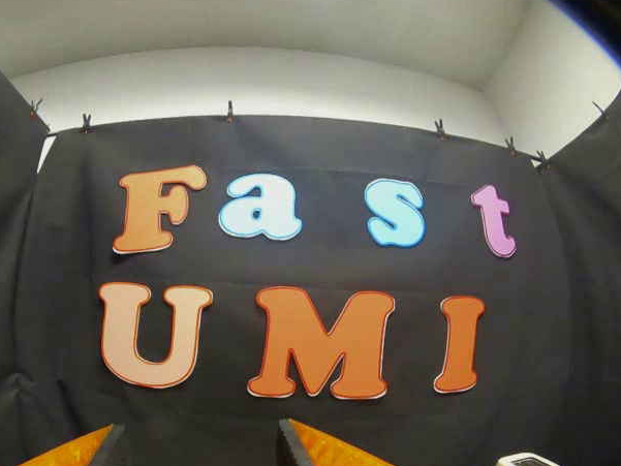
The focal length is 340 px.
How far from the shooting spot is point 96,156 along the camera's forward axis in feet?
2.935

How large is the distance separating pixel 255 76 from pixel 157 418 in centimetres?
220.0

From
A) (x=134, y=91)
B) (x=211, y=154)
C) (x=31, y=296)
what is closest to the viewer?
(x=31, y=296)

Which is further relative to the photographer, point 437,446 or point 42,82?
point 42,82

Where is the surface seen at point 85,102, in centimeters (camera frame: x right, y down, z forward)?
(-142.4, -111.3, 174.3)

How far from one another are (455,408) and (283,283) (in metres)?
0.609

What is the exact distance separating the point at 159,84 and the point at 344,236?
6.051 ft

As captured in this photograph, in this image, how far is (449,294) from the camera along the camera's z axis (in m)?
0.838

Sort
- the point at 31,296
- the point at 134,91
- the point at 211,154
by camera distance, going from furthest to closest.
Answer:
the point at 134,91
the point at 211,154
the point at 31,296

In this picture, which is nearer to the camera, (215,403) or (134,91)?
(215,403)

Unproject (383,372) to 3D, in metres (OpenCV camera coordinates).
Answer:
(0.202, 0.363, 0.730)

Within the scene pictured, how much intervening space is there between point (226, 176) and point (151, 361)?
60.7 cm

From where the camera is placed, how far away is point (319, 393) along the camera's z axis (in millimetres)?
695

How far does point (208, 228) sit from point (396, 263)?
0.504 metres

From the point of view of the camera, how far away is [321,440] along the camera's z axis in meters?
0.117

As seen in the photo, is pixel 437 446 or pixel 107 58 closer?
pixel 437 446

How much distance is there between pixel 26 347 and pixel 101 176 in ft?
2.088

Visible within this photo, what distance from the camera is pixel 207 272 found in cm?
78.0

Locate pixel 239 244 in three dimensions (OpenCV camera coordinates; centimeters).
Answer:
(-18.0, 3.2, 82.3)

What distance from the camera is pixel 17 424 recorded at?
1.466 feet

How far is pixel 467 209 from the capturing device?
3.195ft

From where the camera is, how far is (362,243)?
2.846 ft

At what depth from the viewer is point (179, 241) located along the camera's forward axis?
80.7 cm
